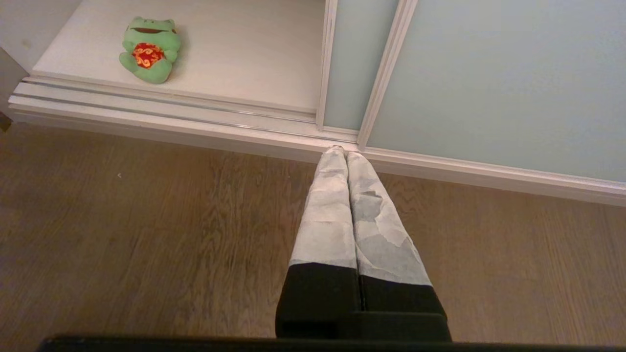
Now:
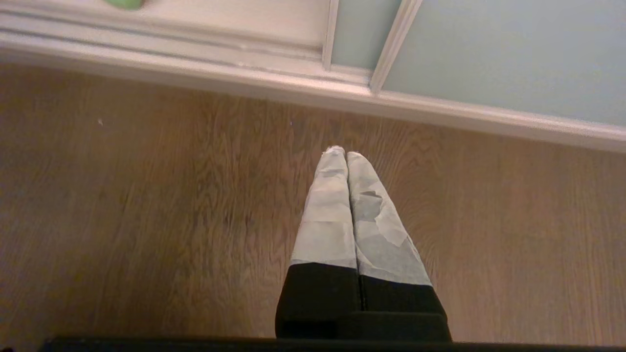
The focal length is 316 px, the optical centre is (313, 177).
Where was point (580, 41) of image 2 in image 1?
[517, 103]
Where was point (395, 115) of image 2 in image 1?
[380, 169]
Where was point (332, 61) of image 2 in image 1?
[324, 124]
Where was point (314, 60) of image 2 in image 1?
[309, 123]
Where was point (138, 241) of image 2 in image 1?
[142, 283]
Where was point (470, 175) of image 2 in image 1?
[451, 221]
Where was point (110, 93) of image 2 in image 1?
[131, 150]
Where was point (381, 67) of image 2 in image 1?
[365, 127]
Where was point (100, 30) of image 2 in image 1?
[129, 99]
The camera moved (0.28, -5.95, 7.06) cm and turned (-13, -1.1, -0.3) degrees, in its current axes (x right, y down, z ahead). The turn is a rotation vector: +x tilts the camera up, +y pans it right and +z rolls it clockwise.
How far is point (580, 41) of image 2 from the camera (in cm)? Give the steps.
In image 1: (517, 103)
Lens distortion: small
Without the rotation = (517, 103) rotated by (13, 1.1, 0.3) degrees = (544, 21)
Shift in x = 544 − 580 = -36 px
Pixels from centre = 544 − 313 = 231 px
Depth = (focal length × move right − pixels from centre × move ahead) / shift = (316 × 0.28 − 231 × 7.06) / (-36) = (88.48 − 1630.86) / (-36) = -1542.38 / (-36) = 42.8 cm
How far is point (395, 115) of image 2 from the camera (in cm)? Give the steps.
In image 1: (380, 169)
Lens distortion: small
Without the rotation = (380, 169) rotated by (13, 1.1, 0.3) degrees = (389, 96)
Shift in y = 96 − 115 = -19 px
Pixels from centre = 96 − 177 = -81 px
Depth = (focal length × move down − pixels from centre × move ahead) / shift = (316 × (-5.95) − (-81) × 7.06) / (-19) = (-1880.2 − (-571.86)) / (-19) = -1308.34 / (-19) = 68.9 cm
